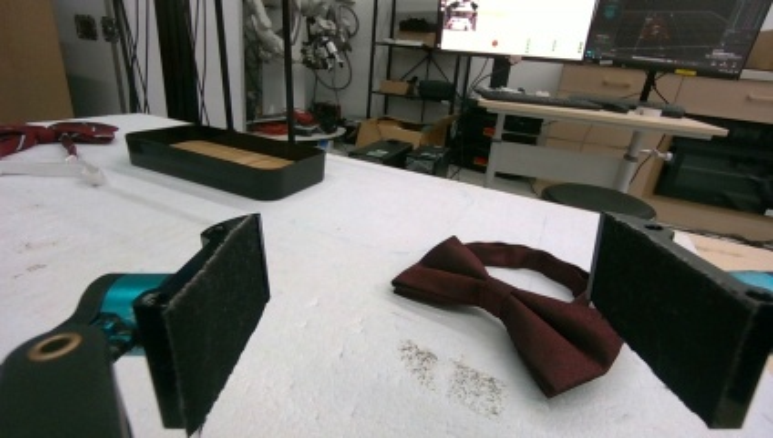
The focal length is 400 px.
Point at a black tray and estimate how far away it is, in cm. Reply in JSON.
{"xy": [265, 185], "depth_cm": 34.8}
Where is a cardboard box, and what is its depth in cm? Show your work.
Pixel: (385, 128)
Opposite edges: (357, 133), (445, 131)
Size in the image = √((445 − 357)² + (133 − 131)²) = 88 px
Actual size ≈ 61.6 cm
Distance = focal length × actual size / size in the image = 400 × 61.6 / 88 = 280.0 cm
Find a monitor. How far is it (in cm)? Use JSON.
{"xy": [686, 37], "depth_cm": 144.8}
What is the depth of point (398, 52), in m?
3.241
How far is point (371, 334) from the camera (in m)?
0.199
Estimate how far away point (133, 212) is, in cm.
30.7
